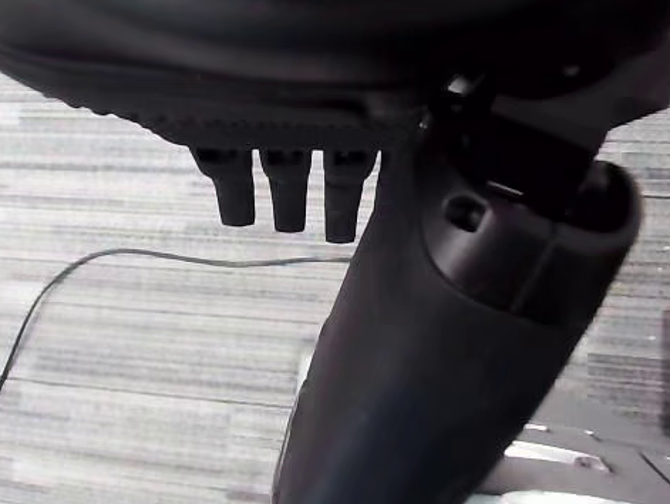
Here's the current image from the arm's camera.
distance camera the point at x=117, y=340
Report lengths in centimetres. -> 71.0
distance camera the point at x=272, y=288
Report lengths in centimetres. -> 68.5
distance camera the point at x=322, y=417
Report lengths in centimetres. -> 9.4
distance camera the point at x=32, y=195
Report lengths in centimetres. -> 75.7
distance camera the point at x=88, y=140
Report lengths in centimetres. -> 75.3
